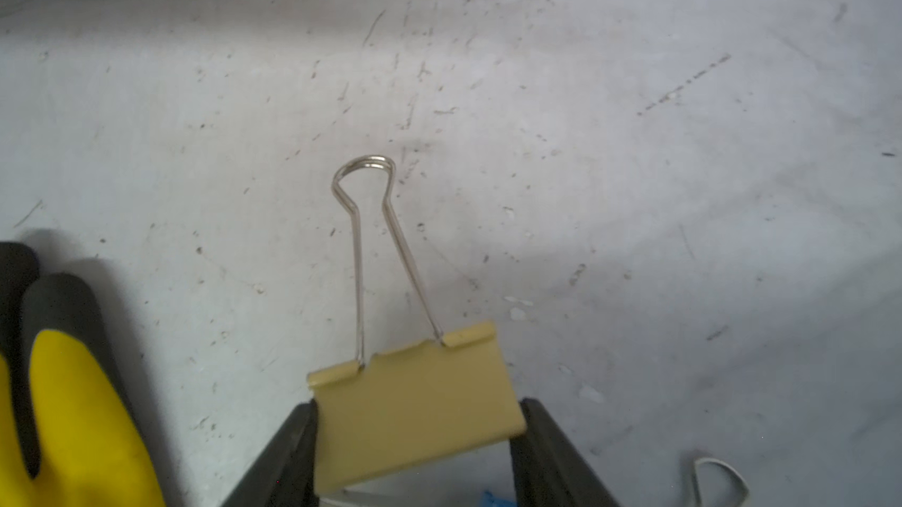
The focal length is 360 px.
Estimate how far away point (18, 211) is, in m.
0.14
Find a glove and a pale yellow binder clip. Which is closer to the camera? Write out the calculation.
Glove: at (45, 468), depth ≈ 10.6 cm
Pale yellow binder clip: at (426, 404), depth ≈ 8.5 cm
Compare the depths: 8.5 < 10.6
Answer: pale yellow binder clip
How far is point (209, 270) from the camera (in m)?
0.14
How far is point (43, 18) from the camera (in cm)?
16.0
